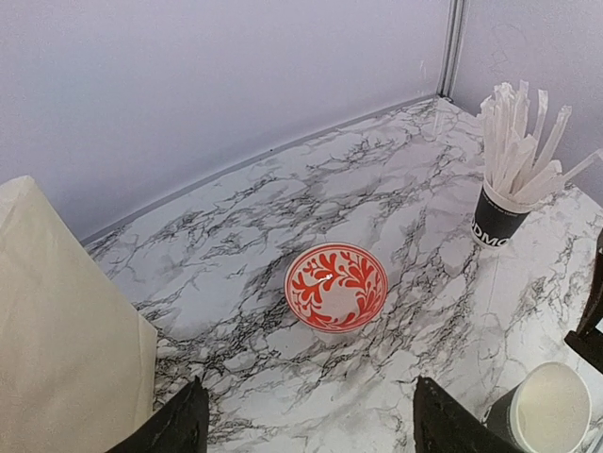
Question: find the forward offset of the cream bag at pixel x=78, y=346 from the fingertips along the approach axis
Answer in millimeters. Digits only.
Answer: 83

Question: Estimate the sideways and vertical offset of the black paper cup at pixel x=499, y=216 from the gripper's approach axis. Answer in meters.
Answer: 0.253 to the right, then 0.047 down

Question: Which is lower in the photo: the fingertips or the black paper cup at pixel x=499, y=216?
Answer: the fingertips

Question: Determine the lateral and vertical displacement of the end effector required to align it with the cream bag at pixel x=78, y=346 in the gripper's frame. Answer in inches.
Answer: 7.4 to the left, then 3.2 down

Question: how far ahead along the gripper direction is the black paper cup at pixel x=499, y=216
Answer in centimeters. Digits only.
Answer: 28.3

